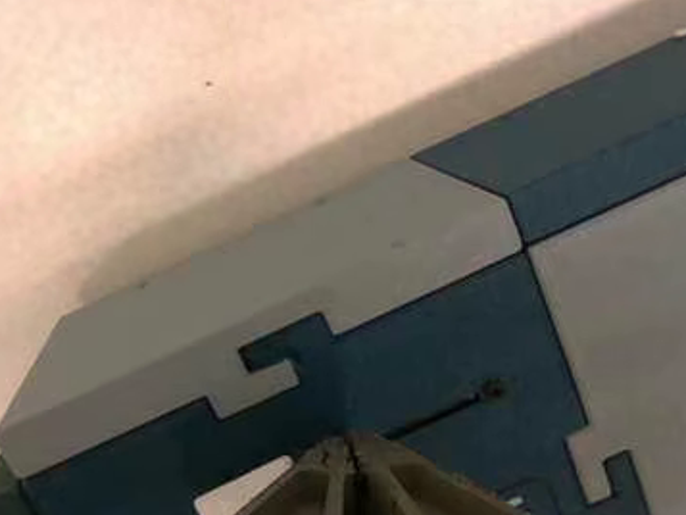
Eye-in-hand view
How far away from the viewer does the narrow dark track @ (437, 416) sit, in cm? Its depth is about 15.1 cm.
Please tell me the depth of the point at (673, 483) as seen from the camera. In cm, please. 16.3 cm.
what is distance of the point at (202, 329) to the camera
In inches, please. 5.8 in or so.
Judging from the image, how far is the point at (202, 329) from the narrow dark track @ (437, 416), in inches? Just about 1.8 in.
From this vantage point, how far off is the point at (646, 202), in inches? 5.9 in or so.
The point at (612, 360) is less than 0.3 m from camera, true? yep
